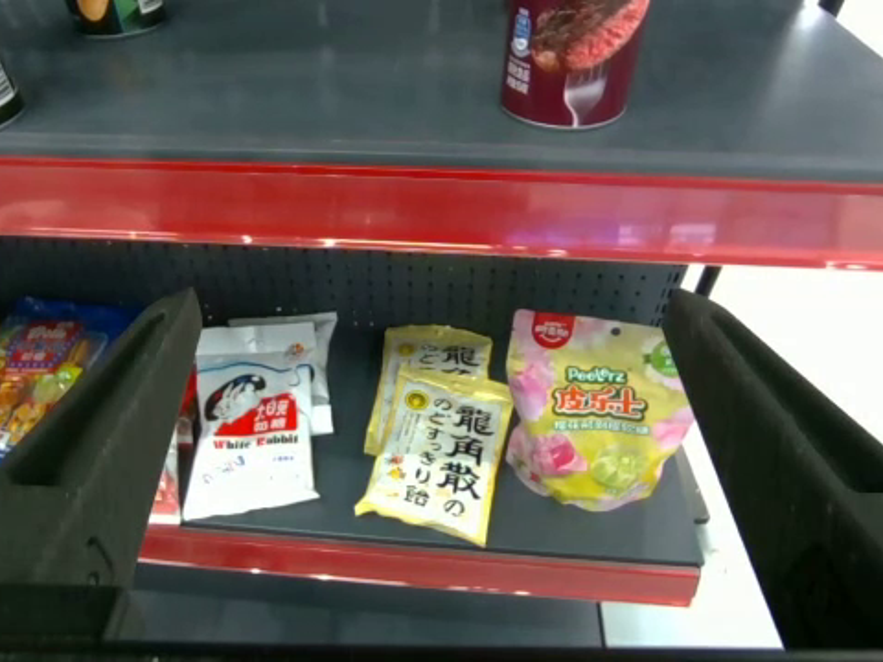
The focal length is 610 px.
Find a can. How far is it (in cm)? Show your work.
Location: (574, 37)
Edge pixels: (509, 55), (633, 67)
Size in the image = √((633 - 509)² + (67 - 55)²) = 125 px
Real size ≈ 5.8 cm
Distance from the camera = focal length · real size / size in the image = 610 · 5.8 / 125 = 28.3 cm
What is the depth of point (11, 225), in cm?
31.5
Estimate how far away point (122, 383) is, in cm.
9.7
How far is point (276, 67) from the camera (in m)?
0.382
